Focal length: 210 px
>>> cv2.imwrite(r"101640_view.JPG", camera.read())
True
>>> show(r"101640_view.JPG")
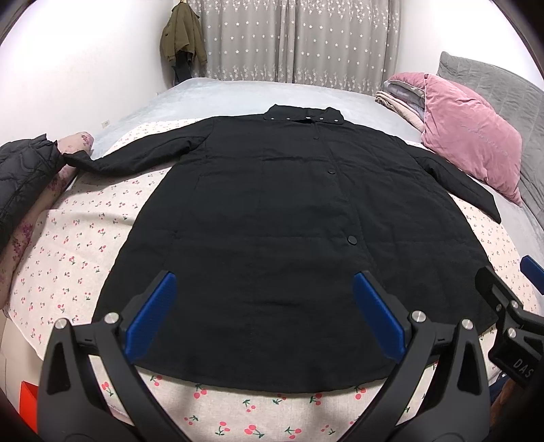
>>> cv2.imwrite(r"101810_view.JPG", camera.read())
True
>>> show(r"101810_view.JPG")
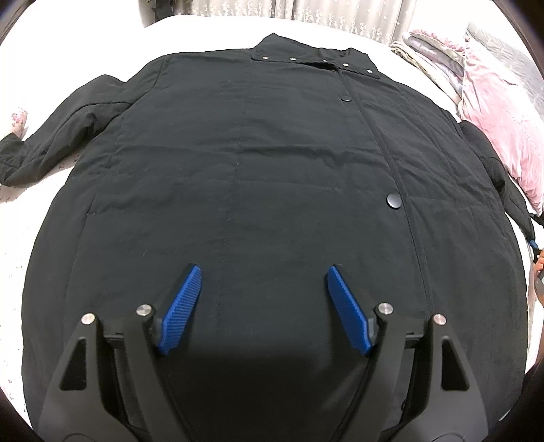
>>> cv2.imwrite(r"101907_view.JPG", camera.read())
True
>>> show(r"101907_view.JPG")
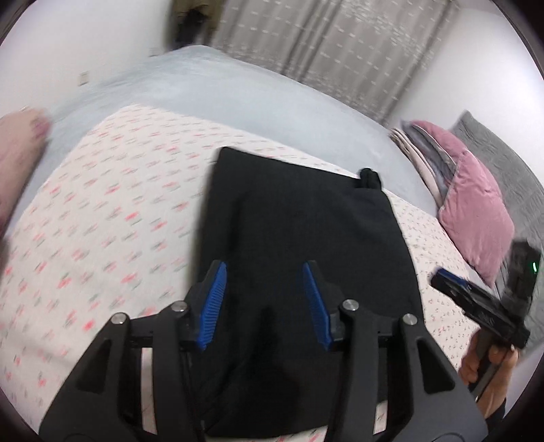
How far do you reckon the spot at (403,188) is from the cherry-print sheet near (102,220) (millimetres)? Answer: 824 mm.
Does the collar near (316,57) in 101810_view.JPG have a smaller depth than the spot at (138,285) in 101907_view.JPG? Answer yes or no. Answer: No.
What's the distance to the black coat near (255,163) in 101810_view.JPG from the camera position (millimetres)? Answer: 160 mm.
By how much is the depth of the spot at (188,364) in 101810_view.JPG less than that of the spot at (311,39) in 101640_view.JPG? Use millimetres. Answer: 1569 mm.
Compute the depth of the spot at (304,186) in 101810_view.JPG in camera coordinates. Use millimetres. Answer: 153 mm.
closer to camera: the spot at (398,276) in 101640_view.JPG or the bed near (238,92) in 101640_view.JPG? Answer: The spot at (398,276) in 101640_view.JPG.
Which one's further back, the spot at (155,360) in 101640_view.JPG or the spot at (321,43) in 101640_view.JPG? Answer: The spot at (321,43) in 101640_view.JPG.
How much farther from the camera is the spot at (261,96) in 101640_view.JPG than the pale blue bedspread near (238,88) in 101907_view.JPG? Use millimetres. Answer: 240 mm.
